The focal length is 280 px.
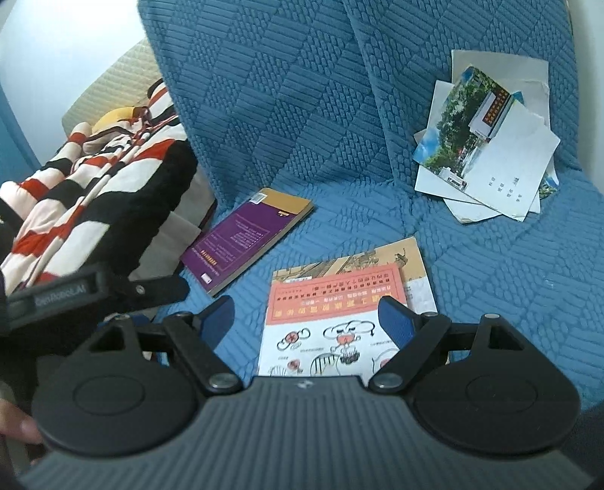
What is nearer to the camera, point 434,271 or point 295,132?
point 434,271

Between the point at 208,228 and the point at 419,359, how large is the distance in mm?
479

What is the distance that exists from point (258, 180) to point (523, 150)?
435 millimetres

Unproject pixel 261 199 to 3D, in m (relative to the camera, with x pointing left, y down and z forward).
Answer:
(0.079, -0.064, 0.481)

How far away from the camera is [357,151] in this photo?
0.401 meters

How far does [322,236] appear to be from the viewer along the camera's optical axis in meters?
0.381

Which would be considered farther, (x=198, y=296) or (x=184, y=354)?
(x=198, y=296)

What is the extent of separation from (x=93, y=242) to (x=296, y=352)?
333mm

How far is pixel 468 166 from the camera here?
32.0 centimetres

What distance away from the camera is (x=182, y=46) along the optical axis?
13.76 inches

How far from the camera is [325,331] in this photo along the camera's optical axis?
24.3 centimetres

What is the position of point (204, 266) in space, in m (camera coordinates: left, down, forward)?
(0.153, 0.044, 0.399)

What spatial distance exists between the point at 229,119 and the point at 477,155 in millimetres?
379

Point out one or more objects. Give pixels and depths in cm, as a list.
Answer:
- blue seat (340, 211): 40.9 cm

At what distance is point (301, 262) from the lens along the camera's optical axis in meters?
0.357

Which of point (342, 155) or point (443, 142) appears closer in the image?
point (443, 142)

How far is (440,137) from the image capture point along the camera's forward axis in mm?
325

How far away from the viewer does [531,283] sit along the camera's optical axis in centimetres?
21.9
